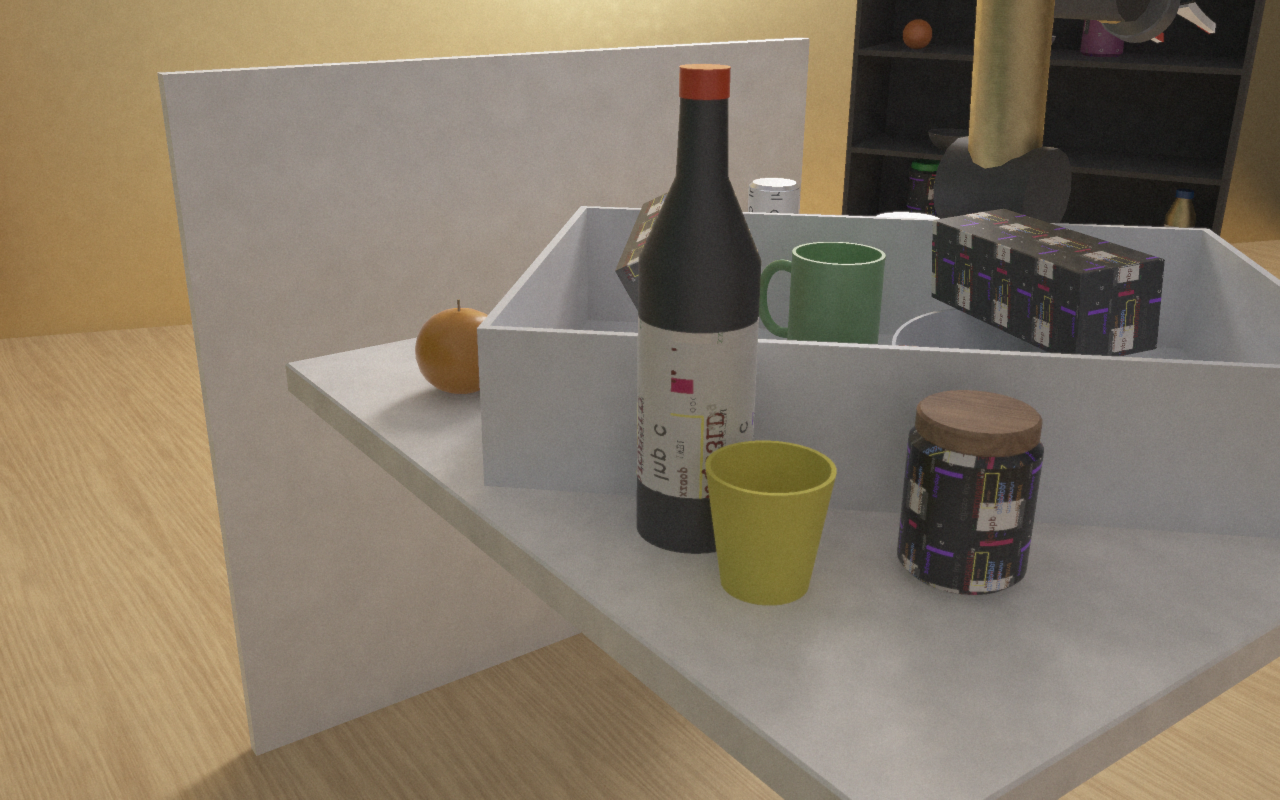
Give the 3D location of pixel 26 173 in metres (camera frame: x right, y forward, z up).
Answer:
(-1.522, 2.902, 0.562)

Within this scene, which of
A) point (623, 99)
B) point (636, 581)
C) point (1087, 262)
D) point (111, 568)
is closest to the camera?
point (636, 581)

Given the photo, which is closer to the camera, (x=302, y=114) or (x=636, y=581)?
(x=636, y=581)

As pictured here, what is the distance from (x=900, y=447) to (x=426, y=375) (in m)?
0.415

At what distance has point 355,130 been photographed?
1.321 metres

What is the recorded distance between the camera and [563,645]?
68.24 inches

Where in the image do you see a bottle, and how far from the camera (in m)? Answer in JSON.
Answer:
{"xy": [694, 325], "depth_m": 0.700}

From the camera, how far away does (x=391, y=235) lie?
4.547 feet

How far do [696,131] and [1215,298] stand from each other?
0.616 m

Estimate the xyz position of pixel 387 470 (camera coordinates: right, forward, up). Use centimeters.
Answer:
(-20.1, 93.3, -5.6)

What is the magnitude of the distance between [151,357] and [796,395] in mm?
2486

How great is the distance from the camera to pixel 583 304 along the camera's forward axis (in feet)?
3.865

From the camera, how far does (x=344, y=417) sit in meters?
0.988

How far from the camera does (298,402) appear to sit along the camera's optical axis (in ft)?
4.530

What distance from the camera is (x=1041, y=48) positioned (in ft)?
3.680

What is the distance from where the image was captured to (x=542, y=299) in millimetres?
980

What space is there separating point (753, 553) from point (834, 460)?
0.148m

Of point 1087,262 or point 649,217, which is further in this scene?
point 649,217

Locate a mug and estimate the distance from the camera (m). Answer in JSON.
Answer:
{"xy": [829, 293], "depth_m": 1.014}
